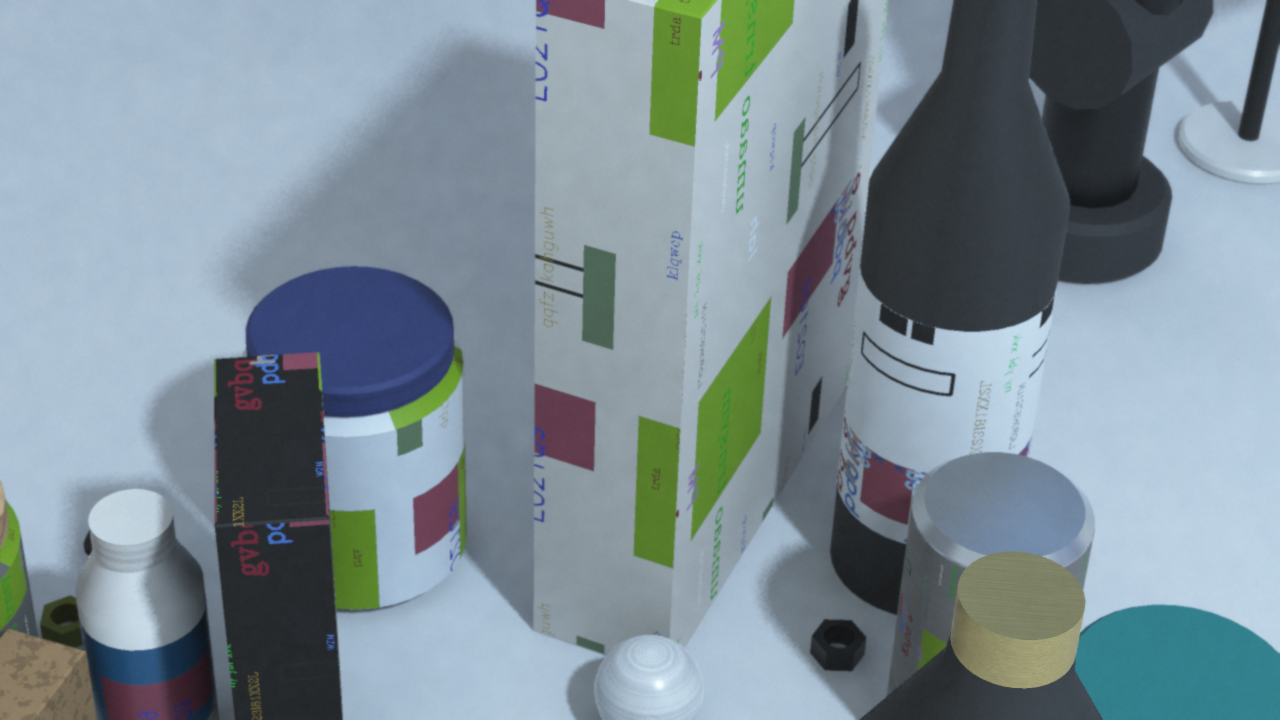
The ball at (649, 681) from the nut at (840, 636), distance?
Approximately 10.5 cm

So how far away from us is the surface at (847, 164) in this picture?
Approximately 102.5 cm

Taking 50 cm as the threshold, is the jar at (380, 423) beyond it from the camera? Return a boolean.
True

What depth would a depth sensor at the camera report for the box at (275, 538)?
Approximately 82.1 cm

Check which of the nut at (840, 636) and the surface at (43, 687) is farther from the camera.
The nut at (840, 636)

